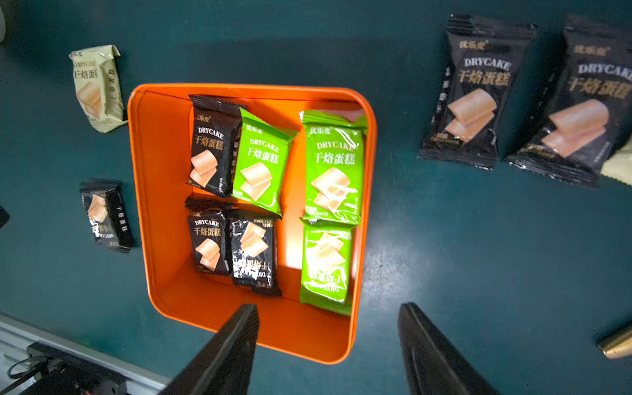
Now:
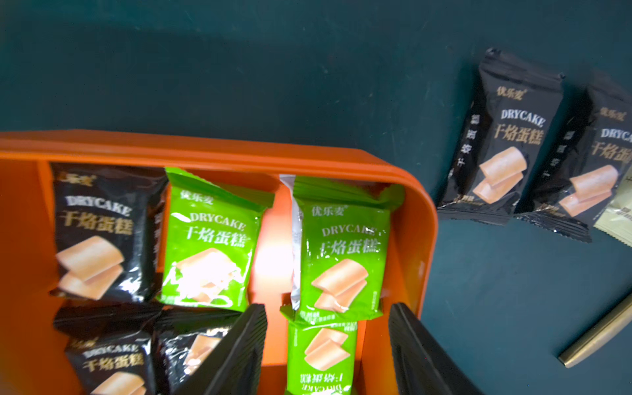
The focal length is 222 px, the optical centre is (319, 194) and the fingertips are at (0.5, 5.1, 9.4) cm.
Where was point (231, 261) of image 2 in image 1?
[269, 172]
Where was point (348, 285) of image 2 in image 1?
[336, 189]
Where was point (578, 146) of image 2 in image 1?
[557, 85]
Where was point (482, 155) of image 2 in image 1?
[450, 97]
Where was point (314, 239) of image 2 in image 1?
[312, 150]
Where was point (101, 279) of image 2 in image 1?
[207, 174]
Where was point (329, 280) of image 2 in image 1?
[323, 183]
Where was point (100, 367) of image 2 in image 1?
[201, 233]
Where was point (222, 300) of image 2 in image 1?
[264, 199]
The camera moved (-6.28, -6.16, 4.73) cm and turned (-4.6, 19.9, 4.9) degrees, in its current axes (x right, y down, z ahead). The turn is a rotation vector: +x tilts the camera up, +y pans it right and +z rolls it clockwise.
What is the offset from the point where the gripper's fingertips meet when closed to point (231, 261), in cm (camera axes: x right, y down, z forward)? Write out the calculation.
Same point in image 1: (269, 172)
Lens distortion: small
Without the rotation = (269, 172) rotated by (4.6, -19.9, -4.9) degrees = (173, 157)
Parallax in y = 157 − 261 = -104 px
Pixels from centre = 157 − 194 = -37 px
Depth = (focal length × move down − pixels from centre × move ahead) / parallax = (222 × (-6.16) − (-37) × 4.73) / (-104) = (-1367.52 − (-175.01)) / (-104) = -1192.51 / (-104) = 11.5 cm
Right of the camera ≈ -4.5 cm
Down from the camera ≈ 3.2 cm
Offset = (right, down, depth) − fingertips = (-4.5, 3.2, 11.5) − (0.5, 5.1, 9.4) = (-5.0, -1.9, 2.1) cm
Would closing now pinch that exact spot? no
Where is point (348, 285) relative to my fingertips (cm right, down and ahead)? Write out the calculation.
Same point in image 1: (336, 189)
Lens distortion: small
Without the rotation = (336, 189) rotated by (4.6, -19.9, -4.9) degrees = (256, 172)
Parallax in y = 172 − 285 = -113 px
Pixels from centre = 172 − 194 = -22 px
Depth = (focal length × move down − pixels from centre × move ahead) / parallax = (222 × (-6.16) − (-22) × 4.73) / (-113) = (-1367.52 − (-104.06)) / (-113) = -1263.46 / (-113) = 11.2 cm
Right of the camera ≈ 1.5 cm
Down from the camera ≈ 4.3 cm
Offset = (right, down, depth) − fingertips = (1.5, 4.3, 11.2) − (0.5, 5.1, 9.4) = (1.0, -0.8, 1.8) cm
Would closing now pinch that exact spot? no
